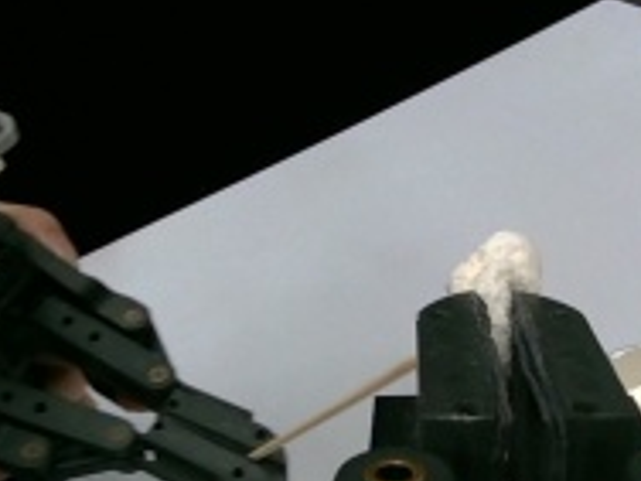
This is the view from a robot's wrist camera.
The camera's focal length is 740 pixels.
Of the spot at [427, 356] and the spot at [335, 213], the camera is farther from the spot at [335, 213].
The camera's distance to the spot at [584, 257] comes out to 37 centimetres.
Comparing how far the spot at [380, 223] and the spot at [482, 315] are from the camera, the nearer is the spot at [482, 315].
The image puts the spot at [76, 312] at a depth of 25 centimetres.
